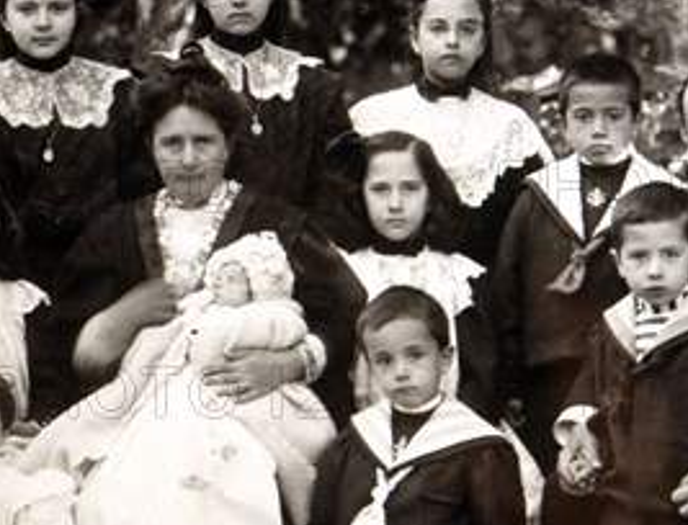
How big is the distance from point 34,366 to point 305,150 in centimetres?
97

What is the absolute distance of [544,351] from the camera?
16.6 ft

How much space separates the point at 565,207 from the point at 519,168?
317 millimetres

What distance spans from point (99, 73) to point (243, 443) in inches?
52.7

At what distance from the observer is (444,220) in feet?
16.4

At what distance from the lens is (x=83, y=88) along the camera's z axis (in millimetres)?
5375

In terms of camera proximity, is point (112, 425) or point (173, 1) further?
point (173, 1)

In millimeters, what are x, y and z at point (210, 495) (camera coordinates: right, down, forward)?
(-314, 547, 4512)

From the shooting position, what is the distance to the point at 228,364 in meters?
4.73

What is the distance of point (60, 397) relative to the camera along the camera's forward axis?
16.7 feet

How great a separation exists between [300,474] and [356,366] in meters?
0.38

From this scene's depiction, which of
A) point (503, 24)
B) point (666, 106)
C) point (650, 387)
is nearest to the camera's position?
point (650, 387)

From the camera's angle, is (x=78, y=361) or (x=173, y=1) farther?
(x=173, y=1)

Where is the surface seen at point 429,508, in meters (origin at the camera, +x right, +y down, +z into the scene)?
(0.19, 0.56, 4.41)

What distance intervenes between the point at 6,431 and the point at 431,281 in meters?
1.16

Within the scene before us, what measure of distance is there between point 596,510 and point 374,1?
7194mm

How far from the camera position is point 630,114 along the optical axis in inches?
200

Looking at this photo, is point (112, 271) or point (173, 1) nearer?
point (112, 271)

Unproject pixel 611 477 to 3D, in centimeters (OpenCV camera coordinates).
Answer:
(61, 49, 444)

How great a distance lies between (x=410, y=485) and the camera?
4.43m

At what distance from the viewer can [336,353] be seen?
16.2ft

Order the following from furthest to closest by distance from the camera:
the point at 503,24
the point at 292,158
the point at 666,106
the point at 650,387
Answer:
1. the point at 503,24
2. the point at 666,106
3. the point at 292,158
4. the point at 650,387

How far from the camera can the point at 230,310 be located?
15.6 ft
